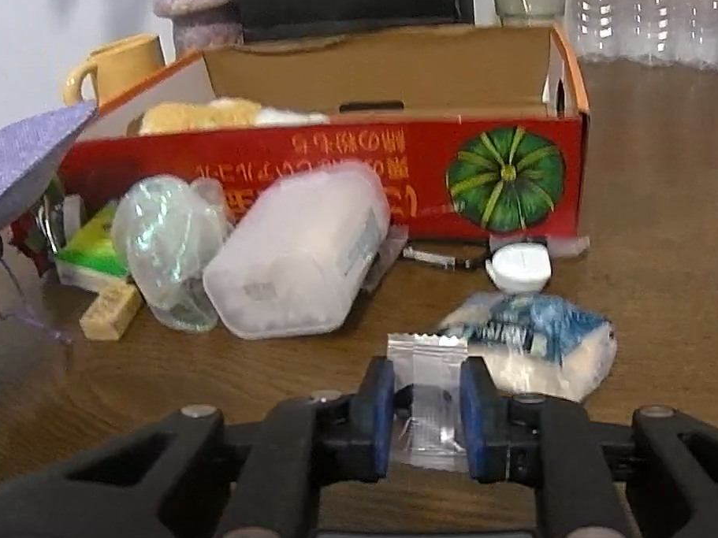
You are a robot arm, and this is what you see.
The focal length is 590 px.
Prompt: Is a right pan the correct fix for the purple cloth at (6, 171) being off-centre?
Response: No.

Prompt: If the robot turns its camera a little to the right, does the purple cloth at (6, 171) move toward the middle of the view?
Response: No.

